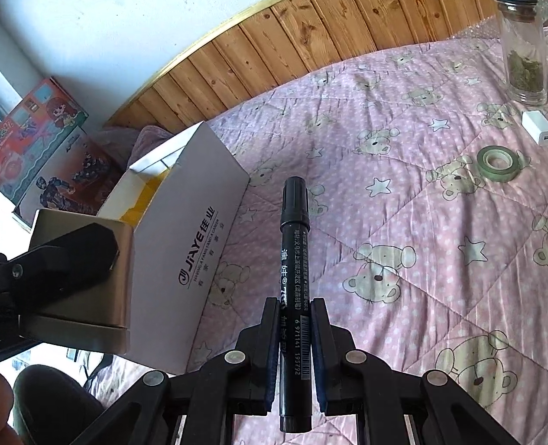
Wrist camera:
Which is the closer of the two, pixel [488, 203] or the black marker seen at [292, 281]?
Pretty sure it's the black marker seen at [292, 281].
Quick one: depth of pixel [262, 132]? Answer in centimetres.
I'd estimate 50.5 centimetres.
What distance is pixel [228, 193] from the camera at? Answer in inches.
Looks like 14.5 inches.
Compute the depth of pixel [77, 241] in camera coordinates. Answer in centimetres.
Approximately 7.4 centimetres.
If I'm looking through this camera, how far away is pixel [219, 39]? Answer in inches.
The depth is 22.1 inches.
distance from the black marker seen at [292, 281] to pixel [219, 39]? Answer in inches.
Somewhere around 27.0 inches.
